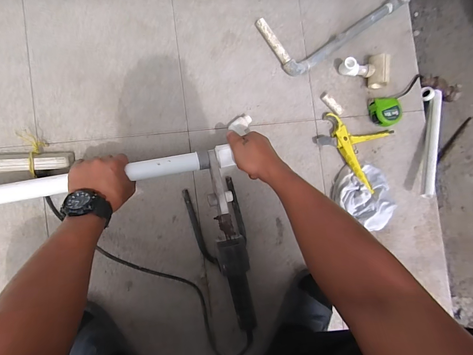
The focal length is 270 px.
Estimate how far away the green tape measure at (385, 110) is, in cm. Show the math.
Edges: (368, 112), (402, 112)
Physical span parallel to the image plane: about 8.2 cm
Span in pixels = 402 - 368 = 34 px
Depth = focal length * physical span / span in pixels = 270 * 8.2 / 34 = 65.1 cm
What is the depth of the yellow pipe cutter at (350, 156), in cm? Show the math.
Edges: (323, 114), (389, 135)
Physical span parallel to the image plane: about 16.1 cm
Span in pixels = sqrt((389 - 323)^2 + (135 - 114)^2) = 69 px
Depth = focal length * physical span / span in pixels = 270 * 16.1 / 69 = 63.0 cm
